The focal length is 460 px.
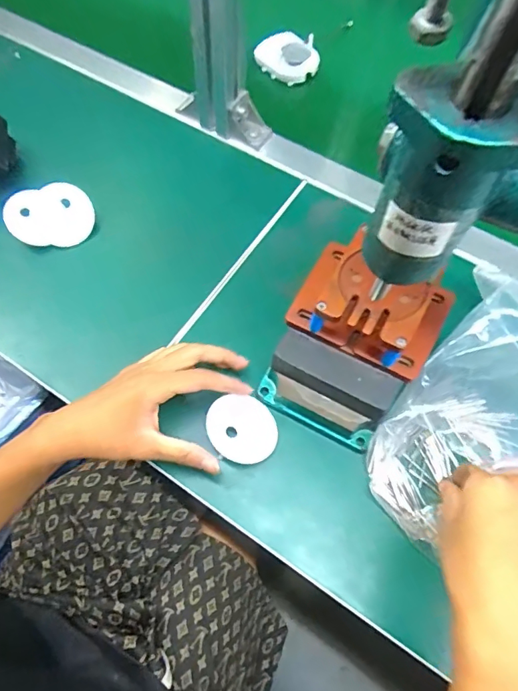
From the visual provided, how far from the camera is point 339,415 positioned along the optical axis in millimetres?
383

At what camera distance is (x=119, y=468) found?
49.2 cm

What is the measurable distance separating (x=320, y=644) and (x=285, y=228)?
3.023ft

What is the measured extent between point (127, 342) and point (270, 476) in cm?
27.1

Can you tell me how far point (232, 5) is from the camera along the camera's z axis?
1.456 ft

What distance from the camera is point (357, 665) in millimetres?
933

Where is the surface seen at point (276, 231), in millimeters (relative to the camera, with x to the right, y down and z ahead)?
(16, -115, 496)

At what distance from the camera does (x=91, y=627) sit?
1.354 feet

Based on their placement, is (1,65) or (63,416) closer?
(63,416)

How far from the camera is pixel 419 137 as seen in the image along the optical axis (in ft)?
0.65

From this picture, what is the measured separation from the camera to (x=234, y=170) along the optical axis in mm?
558

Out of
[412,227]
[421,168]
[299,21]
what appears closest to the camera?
[421,168]

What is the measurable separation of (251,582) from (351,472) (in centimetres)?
22.3

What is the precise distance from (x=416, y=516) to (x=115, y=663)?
0.982 feet

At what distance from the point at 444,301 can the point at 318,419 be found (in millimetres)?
140

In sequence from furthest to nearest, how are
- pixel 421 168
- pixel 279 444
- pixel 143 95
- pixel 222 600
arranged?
pixel 143 95, pixel 222 600, pixel 279 444, pixel 421 168

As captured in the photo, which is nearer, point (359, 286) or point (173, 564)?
point (359, 286)

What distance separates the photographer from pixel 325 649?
965 millimetres

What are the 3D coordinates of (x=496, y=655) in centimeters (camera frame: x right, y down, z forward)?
(12.9, 17.1, 24.7)

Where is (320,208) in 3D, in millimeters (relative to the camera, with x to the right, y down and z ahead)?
(64, -143, 517)

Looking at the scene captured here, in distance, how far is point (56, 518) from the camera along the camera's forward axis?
0.46 meters

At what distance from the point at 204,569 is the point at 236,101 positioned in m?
0.51

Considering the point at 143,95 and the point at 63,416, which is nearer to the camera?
the point at 63,416
